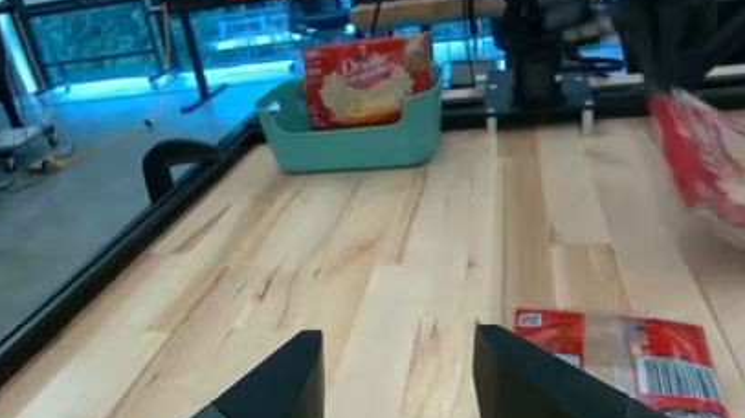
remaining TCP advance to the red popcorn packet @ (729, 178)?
0.297 metres
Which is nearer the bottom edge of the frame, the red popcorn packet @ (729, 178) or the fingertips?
the fingertips
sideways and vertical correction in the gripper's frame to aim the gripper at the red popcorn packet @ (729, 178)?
right by 0.252 metres and down by 0.035 metres
